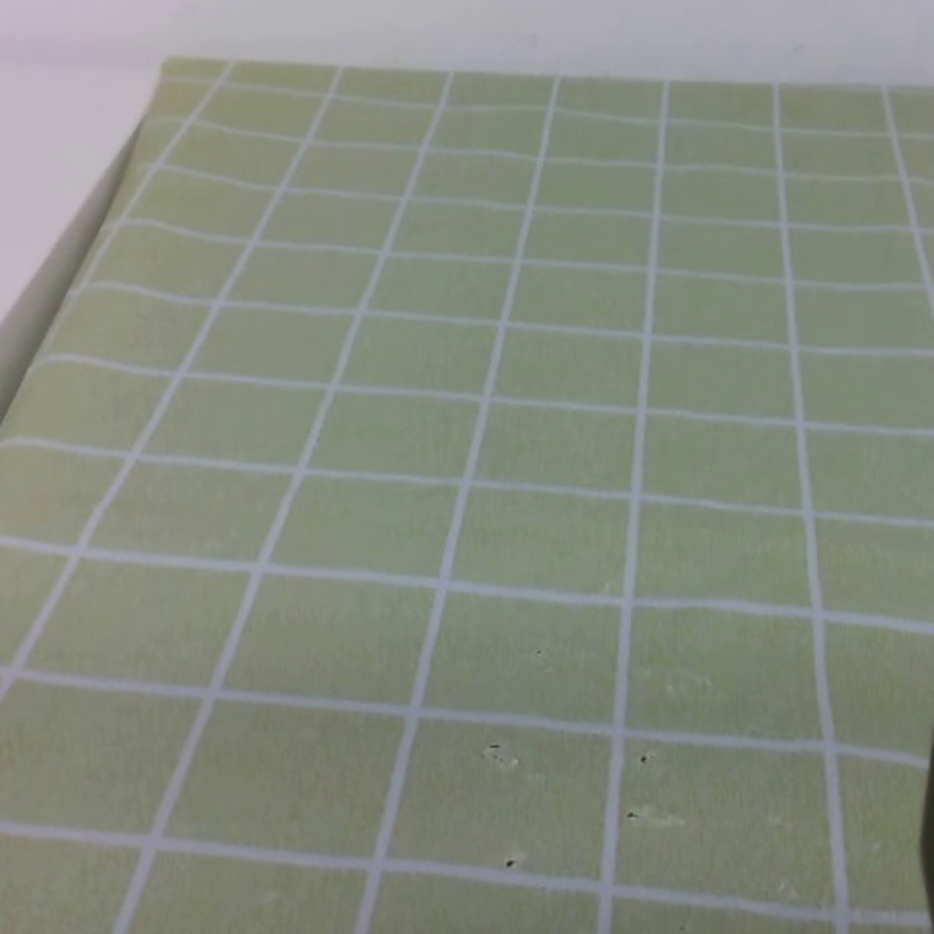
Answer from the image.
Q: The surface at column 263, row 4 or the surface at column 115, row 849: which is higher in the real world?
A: The one that's higher is the surface at column 263, row 4.
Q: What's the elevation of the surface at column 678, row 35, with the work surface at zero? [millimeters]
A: Relative to the work surface, the height of the surface at column 678, row 35 is 19 mm.
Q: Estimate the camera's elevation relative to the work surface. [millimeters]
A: The lens's height over the work surface is 277 mm.
